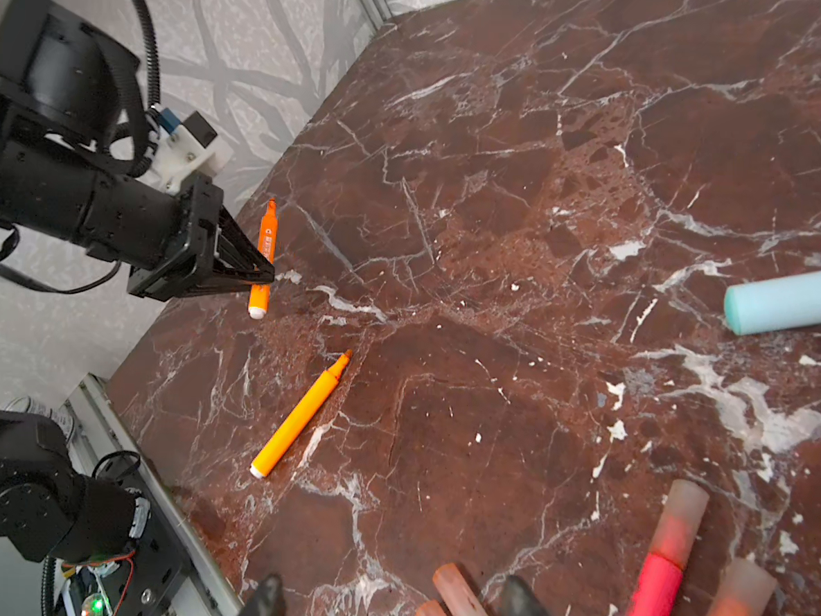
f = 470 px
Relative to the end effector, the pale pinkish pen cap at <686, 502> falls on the right.
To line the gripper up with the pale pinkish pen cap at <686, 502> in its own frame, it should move 14.6 centimeters right and 8.2 centimeters down.
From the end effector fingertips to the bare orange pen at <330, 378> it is 30.4 centimeters.
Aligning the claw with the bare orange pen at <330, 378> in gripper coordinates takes 4.2 centimeters left and 12.5 centimeters down.
